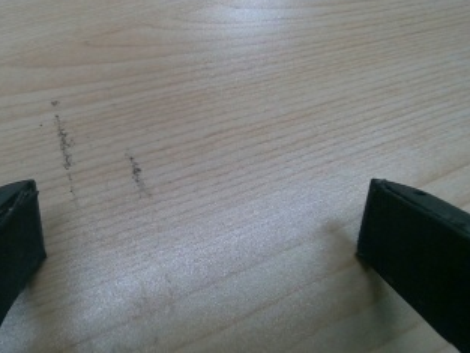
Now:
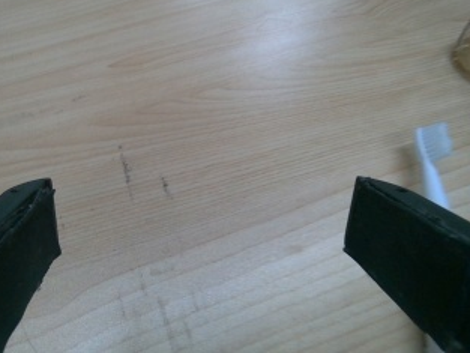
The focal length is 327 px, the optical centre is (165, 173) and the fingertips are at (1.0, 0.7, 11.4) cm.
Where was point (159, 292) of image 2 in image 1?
out of view
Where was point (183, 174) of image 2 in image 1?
[168, 151]
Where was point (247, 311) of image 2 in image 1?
out of view
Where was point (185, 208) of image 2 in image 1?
[175, 213]
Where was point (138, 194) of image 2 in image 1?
[87, 189]
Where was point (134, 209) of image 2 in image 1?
[79, 218]
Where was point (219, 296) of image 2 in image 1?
out of view
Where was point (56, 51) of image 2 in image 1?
out of view
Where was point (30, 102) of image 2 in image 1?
out of view
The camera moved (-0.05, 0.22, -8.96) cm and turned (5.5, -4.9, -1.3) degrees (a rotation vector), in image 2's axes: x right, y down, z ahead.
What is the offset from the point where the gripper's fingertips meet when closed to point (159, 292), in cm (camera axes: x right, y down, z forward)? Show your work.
In image 1: out of view, so can't triangulate
Depth by eye ~ 16.6 cm
Right of the camera = (x - centre x) * depth / focal length = (159 - 165) * 16.6 / 327 = -0.3 cm
Down from the camera = (y - centre y) * depth / focal length = (292 - 173) * 16.6 / 327 = 6.0 cm
Offset = (right, down, depth) - fingertips = (-0.3, 6.0, 16.6) - (1.0, 0.7, 11.4) = (-1.3, 5.3, 5.2) cm
Between the fingers? no
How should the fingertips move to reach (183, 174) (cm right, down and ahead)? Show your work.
In image 1: (168, 151)
Lens distortion: small
Without the rotation = (168, 151) rotated by (-5.5, 4.9, 1.3) degrees = (196, 183)
Shift in x = 196 - 183 = 13 px
Pixels from centre = 196 - 165 = 31 px
Depth = (focal length * move right - pixels from centre * move ahead) / shift = (327 * (-0.05) - 31 * (-8.96)) / 13 = (-16.35 - (-277.76)) / 13 = 261.41 / 13 = 20.1 cm
Right of the camera = (x - centre x) * depth / focal length = (183 - 165) * 20.1 / 327 = 1.1 cm
Down from the camera = (y - centre y) * depth / focal length = (174 - 173) * 20.1 / 327 = 0.1 cm
Offset = (right, down, depth) - fingertips = (1.1, 0.1, 20.1) - (1.0, 0.7, 11.4) = (0.1, -0.6, 8.7) cm
Between the fingers? no
